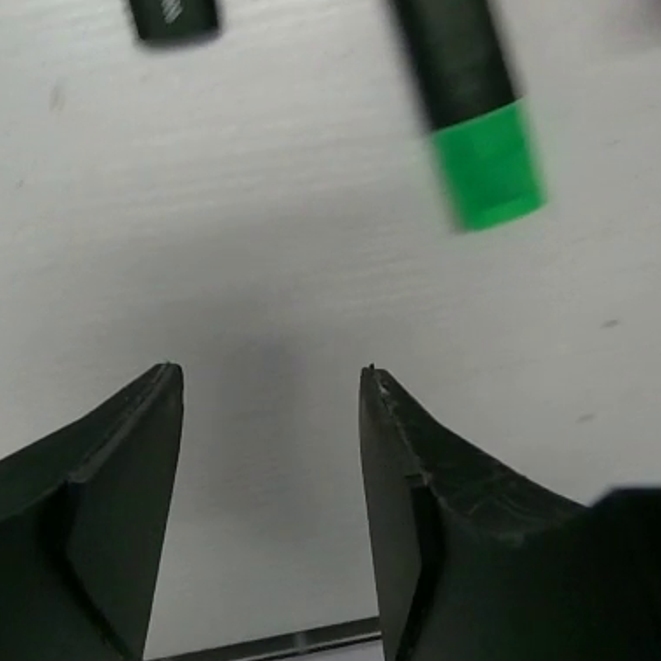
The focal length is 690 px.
1. What does the green cap measure across? Answer in centimeters.
Around 2.4 cm across.
2. Estimate how far from the lens the green cap is. Answer in centimeters.
I'd estimate 19.4 cm.
